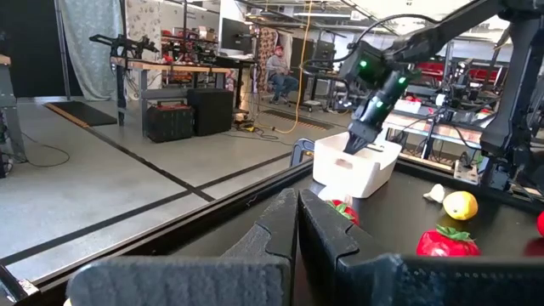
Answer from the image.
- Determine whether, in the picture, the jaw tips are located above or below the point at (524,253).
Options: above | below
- above
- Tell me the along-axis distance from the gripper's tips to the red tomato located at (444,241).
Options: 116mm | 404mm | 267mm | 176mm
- 176mm
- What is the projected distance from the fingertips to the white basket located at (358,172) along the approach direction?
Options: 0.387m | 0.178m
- 0.387m
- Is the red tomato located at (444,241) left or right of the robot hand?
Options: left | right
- right
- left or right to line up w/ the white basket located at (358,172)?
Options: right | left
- right
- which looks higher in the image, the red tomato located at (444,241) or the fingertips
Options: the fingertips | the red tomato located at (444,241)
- the fingertips
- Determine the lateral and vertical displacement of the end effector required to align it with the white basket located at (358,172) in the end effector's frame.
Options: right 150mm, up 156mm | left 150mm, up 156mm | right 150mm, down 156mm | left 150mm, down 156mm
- right 150mm, down 156mm
